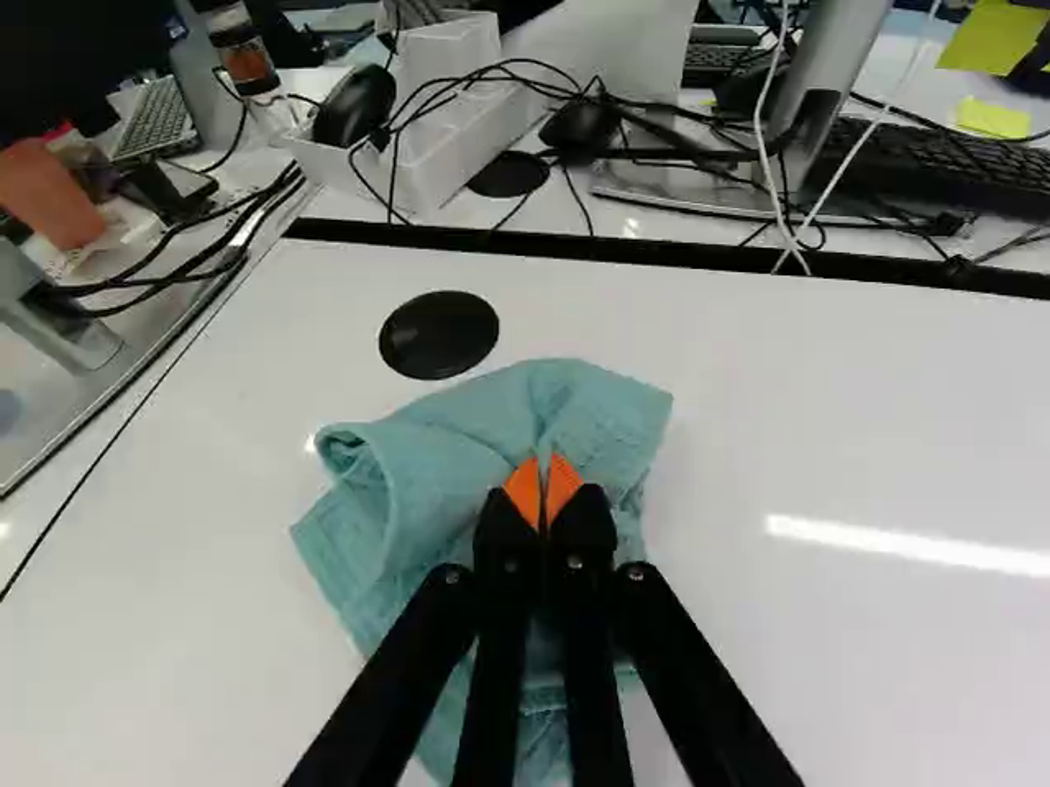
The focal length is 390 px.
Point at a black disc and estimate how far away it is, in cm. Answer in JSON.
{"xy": [438, 335], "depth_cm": 28.3}
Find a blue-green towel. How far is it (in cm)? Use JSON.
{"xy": [417, 471], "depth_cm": 18.0}
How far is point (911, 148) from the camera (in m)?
0.34
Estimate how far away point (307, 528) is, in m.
0.20
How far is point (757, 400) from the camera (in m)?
0.24
